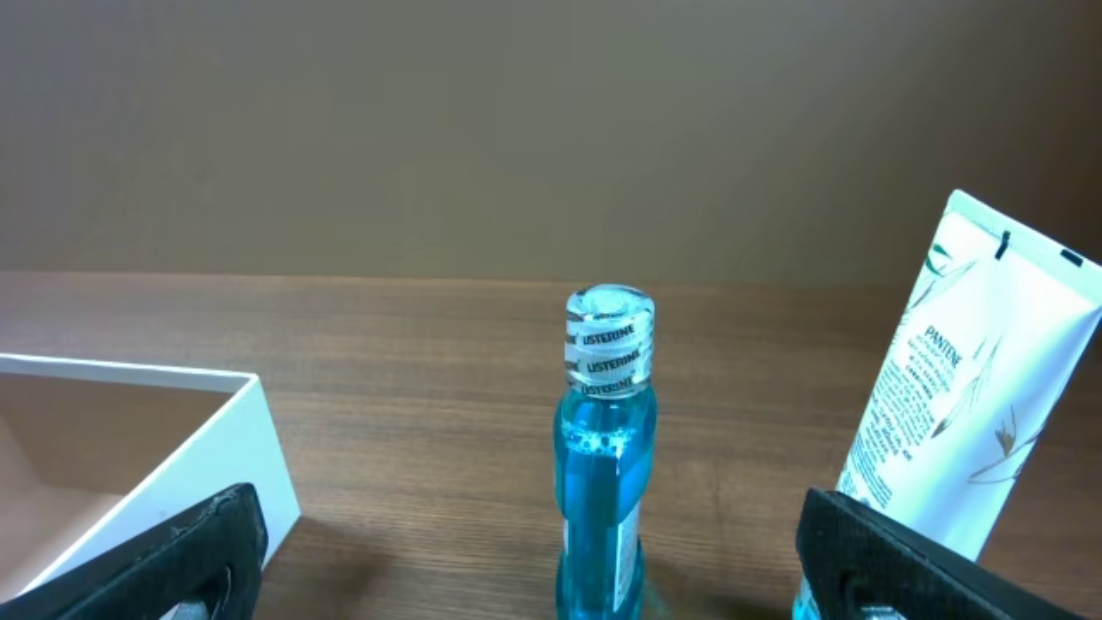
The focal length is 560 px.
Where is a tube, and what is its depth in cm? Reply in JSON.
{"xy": [965, 388], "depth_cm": 16.0}
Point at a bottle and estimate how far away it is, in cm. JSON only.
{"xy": [606, 483], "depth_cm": 19.4}
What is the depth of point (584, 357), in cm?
19.2
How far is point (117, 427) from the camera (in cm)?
31.9
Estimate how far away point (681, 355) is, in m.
0.489
